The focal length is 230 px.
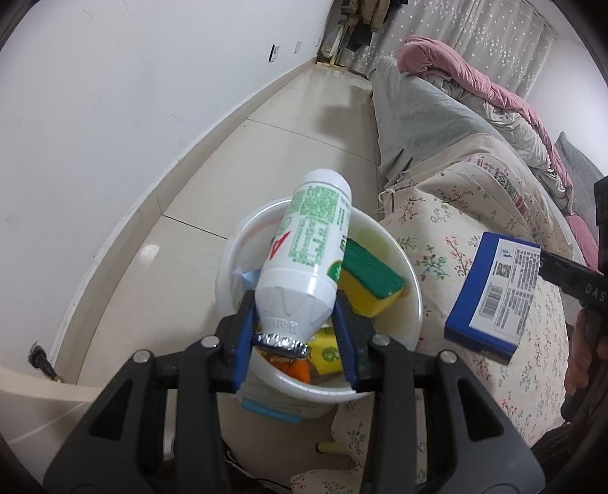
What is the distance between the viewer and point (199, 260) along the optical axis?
0.490 m

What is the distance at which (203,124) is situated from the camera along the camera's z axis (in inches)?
22.81

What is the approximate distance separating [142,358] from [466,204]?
1.300 ft

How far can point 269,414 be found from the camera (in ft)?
0.820

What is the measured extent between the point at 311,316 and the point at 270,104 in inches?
45.78

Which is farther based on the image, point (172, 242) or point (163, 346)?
point (172, 242)

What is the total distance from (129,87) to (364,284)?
444mm

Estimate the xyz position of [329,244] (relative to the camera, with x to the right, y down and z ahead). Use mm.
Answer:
(17, 3, 114)

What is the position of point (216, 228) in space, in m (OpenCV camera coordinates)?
(-0.190, -0.027, 0.548)

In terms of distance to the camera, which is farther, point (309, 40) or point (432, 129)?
point (309, 40)

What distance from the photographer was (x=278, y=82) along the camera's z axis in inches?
42.98

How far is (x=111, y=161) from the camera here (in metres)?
0.297

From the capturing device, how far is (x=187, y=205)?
1.851 feet

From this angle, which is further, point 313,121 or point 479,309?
point 313,121

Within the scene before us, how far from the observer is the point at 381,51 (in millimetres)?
1771

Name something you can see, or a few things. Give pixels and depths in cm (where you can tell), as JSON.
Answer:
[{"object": "wall", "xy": [114, 114], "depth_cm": 25.2}, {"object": "round white plastic bin", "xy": [402, 274], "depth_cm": 21.8}, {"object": "floral-covered bed", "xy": [474, 213], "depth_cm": 28.8}, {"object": "yellow-and-green sponge", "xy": [370, 281], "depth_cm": 18.8}, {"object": "blue flat box", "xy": [493, 296]}, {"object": "white plastic bottle", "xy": [307, 251], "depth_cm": 10.8}]

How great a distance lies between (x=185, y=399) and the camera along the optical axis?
0.160ft

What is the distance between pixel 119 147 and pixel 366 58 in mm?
2673
